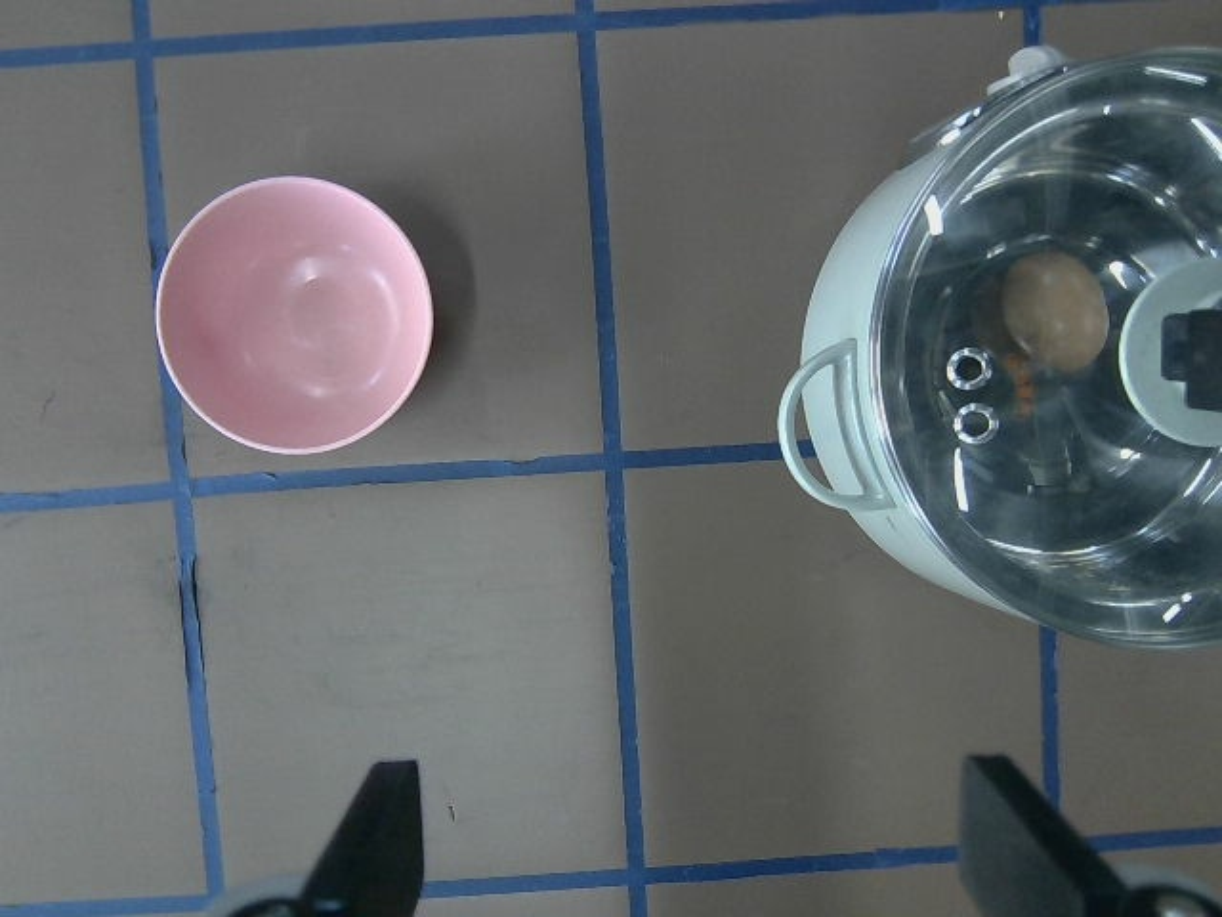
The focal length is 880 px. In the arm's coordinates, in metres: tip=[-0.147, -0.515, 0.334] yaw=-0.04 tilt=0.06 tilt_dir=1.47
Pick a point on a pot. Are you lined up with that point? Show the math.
Pot: at (1007, 383)
Where the gripper would land: (637, 537)
Gap right in the picture ≈ 0.178 m
Gap up in the picture ≈ 0.081 m
Picture right, in the arm's axes = (cos(yaw), sin(yaw)) = (cos(-0.04), sin(-0.04)) = (0.999, -0.040)
Picture up, in the arm's axes = (-sin(yaw), cos(yaw)) = (0.040, 0.999)
Move = gap right × picture right + gap up × picture up = 0.178 × (0.999, -0.040) + 0.081 × (0.040, 0.999) = (0.181, 0.074) m
New position = tip + move = (-0.147, -0.515) + (0.181, 0.074) = (0.034, -0.441) m
Distance to move = √(0.181² + 0.074²) = 0.196 m
Lined up (within 0.02 m)? 0.196 ≥ 0.02, so no
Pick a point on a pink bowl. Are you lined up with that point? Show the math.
Pink bowl: at (294, 304)
Where the gripper would land: (637, 537)
Gap right in the picture ≈ -0.183 m
Gap up in the picture ≈ 0.131 m
Picture right, in the arm's axes = (cos(yaw), sin(yaw)) = (cos(-0.04), sin(-0.04)) = (0.999, -0.040)
Picture up, in the arm's axes = (-sin(yaw), cos(yaw)) = (0.040, 0.999)
Move = gap right × picture right + gap up × picture up = -0.183 × (0.999, -0.040) + 0.131 × (0.040, 0.999) = (-0.178, 0.138) m
New position = tip + move = (-0.147, -0.515) + (-0.178, 0.138) = (-0.325, -0.377) m
Distance to move = √((-0.178)² + 0.138²) = 0.225 m
Lined up (within 0.02 m)? 0.225 ≥ 0.02, so no
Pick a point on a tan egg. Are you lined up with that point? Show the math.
Tan egg: at (1054, 310)
Where the gripper would land: (637, 537)
Gap right in the picture ≈ 0.194 m
Gap up in the picture ≈ 0.114 m
Picture right, in the arm's axes = (cos(yaw), sin(yaw)) = (cos(-0.04), sin(-0.04)) = (0.999, -0.040)
Picture up, in the arm's axes = (-sin(yaw), cos(yaw)) = (0.040, 0.999)
Move = gap right × picture right + gap up × picture up = 0.194 × (0.999, -0.040) + 0.114 × (0.040, 0.999) = (0.198, 0.106) m
New position = tip + move = (-0.147, -0.515) + (0.198, 0.106) = (0.051, -0.409) m
Distance to move = √(0.198² + 0.106²) = 0.225 m
Lined up (within 0.02 m)? 0.225 ≥ 0.02, so no
